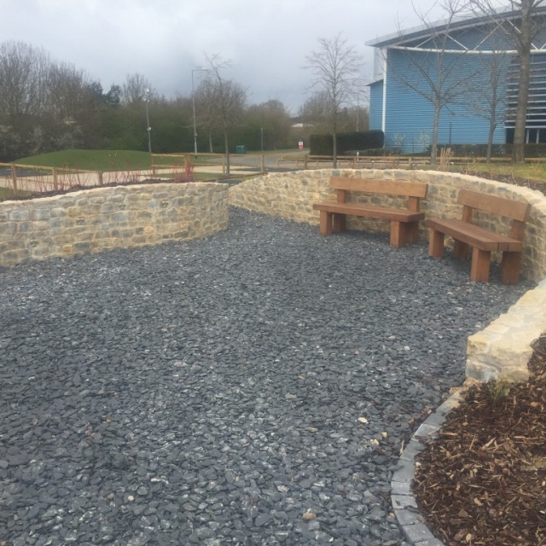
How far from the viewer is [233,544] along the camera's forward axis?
101 inches

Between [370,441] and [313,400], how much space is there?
23.6 inches

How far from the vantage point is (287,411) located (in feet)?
12.3

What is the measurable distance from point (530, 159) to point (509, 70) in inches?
489

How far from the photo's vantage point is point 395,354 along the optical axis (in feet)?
15.0

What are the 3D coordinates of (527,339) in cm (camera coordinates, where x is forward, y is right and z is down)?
(358, 161, 42)

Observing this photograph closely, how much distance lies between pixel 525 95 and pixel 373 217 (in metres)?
8.19

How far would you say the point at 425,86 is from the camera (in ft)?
100

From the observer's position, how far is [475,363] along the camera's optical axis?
3.57m

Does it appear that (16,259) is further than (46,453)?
Yes

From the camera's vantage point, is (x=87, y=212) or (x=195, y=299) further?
(x=87, y=212)

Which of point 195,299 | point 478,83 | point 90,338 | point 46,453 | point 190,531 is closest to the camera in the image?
point 190,531

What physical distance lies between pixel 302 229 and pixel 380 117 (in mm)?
27360

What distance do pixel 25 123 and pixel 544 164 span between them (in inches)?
1279

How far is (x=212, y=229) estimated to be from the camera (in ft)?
32.3

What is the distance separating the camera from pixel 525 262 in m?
6.68

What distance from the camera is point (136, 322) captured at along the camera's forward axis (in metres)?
5.38

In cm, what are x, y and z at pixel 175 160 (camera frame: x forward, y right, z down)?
(3144, -542, -623)

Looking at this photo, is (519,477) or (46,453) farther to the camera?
(46,453)

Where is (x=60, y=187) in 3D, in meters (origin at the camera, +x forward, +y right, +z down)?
(14.13, -5.31, -2.14)

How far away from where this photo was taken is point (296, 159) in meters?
31.3

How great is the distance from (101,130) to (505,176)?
36.5 meters

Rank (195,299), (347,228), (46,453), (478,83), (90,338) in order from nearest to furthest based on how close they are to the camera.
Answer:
1. (46,453)
2. (90,338)
3. (195,299)
4. (347,228)
5. (478,83)
